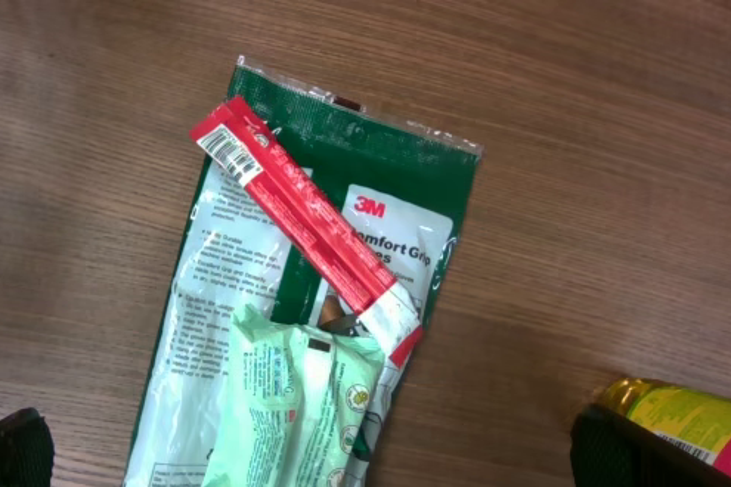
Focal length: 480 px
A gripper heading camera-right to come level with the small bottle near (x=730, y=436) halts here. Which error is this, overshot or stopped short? Stopped short.
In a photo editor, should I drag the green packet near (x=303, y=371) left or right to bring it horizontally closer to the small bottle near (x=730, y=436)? Right.
